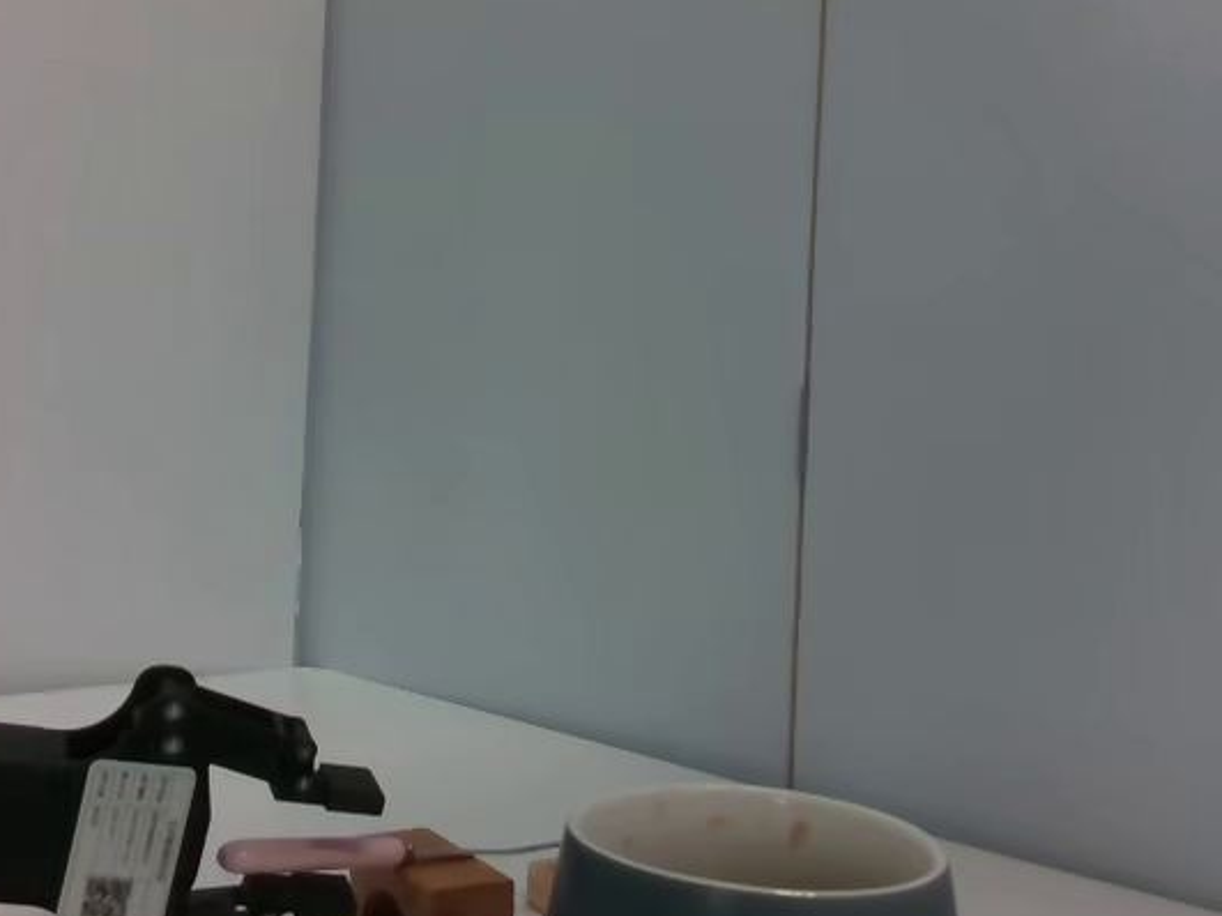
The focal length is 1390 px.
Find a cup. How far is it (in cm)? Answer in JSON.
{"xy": [698, 884], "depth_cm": 25.3}
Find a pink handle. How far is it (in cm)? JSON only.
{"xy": [263, 855], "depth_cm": 40.8}
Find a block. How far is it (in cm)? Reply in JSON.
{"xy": [452, 907], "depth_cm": 41.6}
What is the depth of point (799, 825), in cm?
31.6
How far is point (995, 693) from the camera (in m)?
0.602
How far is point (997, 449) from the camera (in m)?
0.605
